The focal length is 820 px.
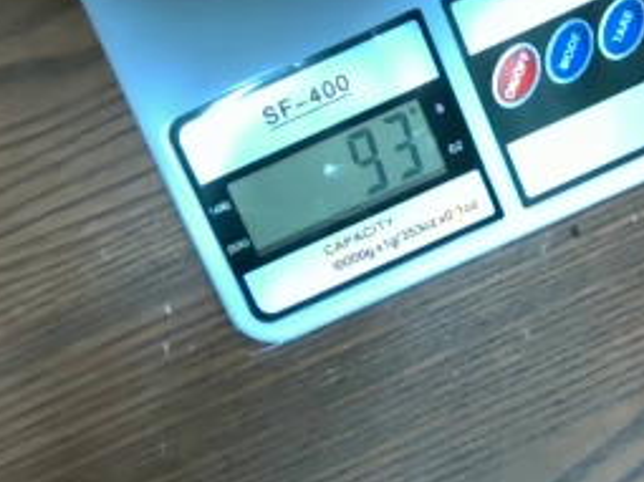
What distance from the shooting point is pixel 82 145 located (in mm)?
222

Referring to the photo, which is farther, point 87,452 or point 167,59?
point 87,452

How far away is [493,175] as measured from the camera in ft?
0.682

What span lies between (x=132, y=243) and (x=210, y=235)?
0.097 ft

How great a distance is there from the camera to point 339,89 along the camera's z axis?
20.3 centimetres

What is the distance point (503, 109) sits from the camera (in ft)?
0.675

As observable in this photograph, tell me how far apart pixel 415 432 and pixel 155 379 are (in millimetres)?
73

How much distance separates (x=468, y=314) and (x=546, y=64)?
2.68 inches

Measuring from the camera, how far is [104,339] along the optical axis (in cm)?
22.3

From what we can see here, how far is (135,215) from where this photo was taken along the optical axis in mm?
223

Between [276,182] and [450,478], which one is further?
[450,478]

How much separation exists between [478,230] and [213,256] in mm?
67

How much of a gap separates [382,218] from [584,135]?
5.5 cm

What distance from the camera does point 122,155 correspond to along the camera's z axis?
222 millimetres

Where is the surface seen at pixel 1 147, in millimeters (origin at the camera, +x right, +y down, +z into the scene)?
(-87, -25, 222)

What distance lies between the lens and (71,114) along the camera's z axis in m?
0.222

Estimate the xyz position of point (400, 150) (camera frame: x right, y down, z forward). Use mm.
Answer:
(19, -22, 205)

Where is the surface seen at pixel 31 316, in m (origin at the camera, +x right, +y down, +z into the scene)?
(-0.080, 0.021, 0.222)

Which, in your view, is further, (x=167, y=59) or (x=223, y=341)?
(x=223, y=341)

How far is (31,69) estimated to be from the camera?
0.222 metres

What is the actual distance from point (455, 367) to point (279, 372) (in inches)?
1.91
